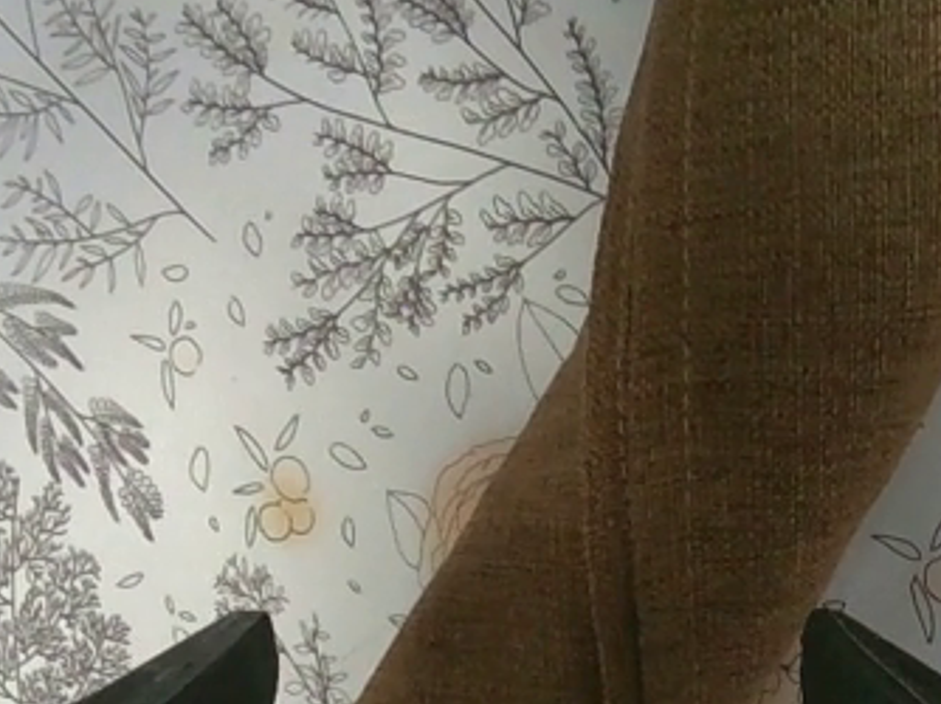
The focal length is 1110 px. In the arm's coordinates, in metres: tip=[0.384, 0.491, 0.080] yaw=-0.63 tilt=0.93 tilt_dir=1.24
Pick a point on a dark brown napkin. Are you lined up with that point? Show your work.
Dark brown napkin: at (928, 7)
Going straight down, the gripper lands at: (581, 624)
Offset right in the image ≈ 0.050 m
Offset up in the image ≈ 0.084 m
Image right, in the arm's axes = (cos(yaw), sin(yaw)) = (cos(-0.63), sin(-0.63)) = (0.808, -0.589)
Image up, in the arm's axes = (-sin(yaw), cos(yaw)) = (0.589, 0.808)
Move = offset right × image right + offset up × image up = 0.050 × (0.808, -0.589) + 0.084 × (0.589, 0.808) = (0.090, 0.038) m
Target = tip + move = (0.384, 0.491) + (0.090, 0.038) = (0.474, 0.529) m
Length of the move = √(0.090² + 0.038²) = 0.098 m
Lined up (within 0.02 m)? 0.098 ≥ 0.02, so no
